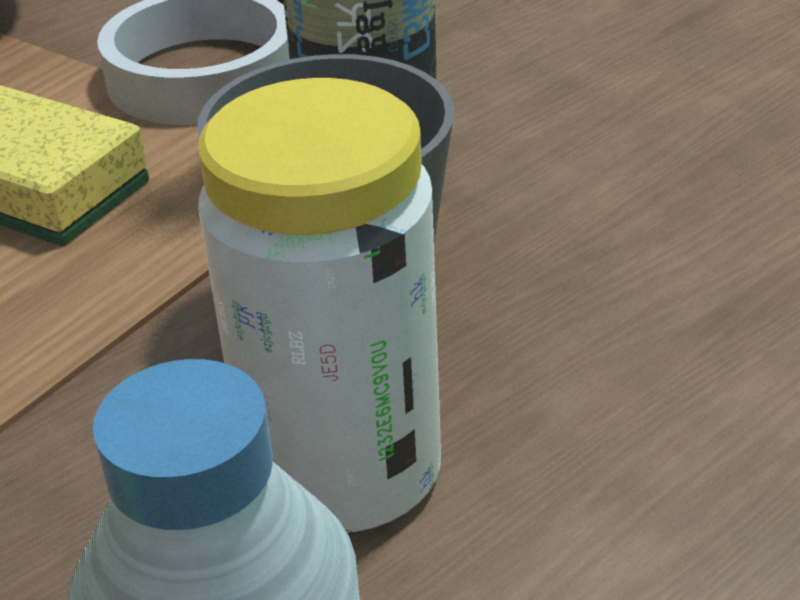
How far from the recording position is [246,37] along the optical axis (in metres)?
0.649

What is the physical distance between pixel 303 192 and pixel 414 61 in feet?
0.688

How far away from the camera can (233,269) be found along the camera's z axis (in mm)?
338

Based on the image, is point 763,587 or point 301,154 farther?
point 763,587

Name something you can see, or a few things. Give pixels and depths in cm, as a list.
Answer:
- jar (329, 286): 33.3 cm

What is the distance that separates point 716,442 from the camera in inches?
16.56

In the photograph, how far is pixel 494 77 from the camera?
24.28 inches

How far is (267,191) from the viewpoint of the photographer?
0.320m

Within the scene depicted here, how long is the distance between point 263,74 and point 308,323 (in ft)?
0.481

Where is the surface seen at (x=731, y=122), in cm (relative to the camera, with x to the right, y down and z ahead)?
(14.6, -7.8, 57.5)

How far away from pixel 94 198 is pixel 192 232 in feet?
0.138

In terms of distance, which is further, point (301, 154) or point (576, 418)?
point (576, 418)

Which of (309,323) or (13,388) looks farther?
(13,388)

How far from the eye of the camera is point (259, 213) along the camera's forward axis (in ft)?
1.064

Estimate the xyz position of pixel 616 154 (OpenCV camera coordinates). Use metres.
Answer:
(0.093, -0.062, 0.559)

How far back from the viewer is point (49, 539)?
0.401m

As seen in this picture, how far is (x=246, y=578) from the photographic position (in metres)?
0.232

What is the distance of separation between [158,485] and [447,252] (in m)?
0.300
